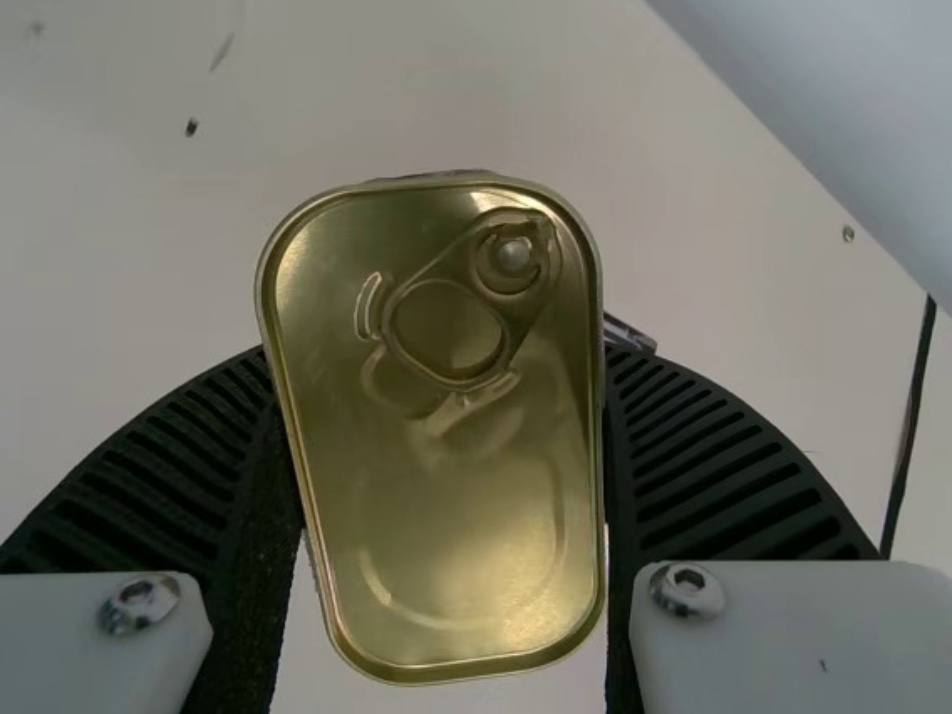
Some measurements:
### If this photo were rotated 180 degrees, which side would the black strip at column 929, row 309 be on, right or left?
left

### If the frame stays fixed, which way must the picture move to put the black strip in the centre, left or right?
left

